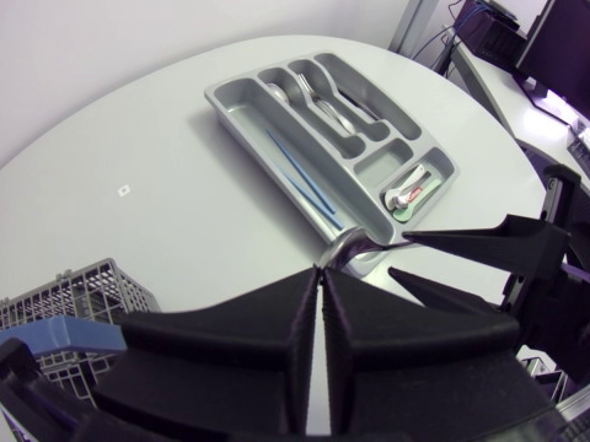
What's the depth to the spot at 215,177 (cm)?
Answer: Roughly 38cm.
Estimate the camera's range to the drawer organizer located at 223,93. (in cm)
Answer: It's 41cm away.
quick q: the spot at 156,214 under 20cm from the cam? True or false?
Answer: false
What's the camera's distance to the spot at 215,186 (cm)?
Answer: 38cm from the camera.
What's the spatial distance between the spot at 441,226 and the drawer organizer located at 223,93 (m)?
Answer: Estimated: 0.41m.
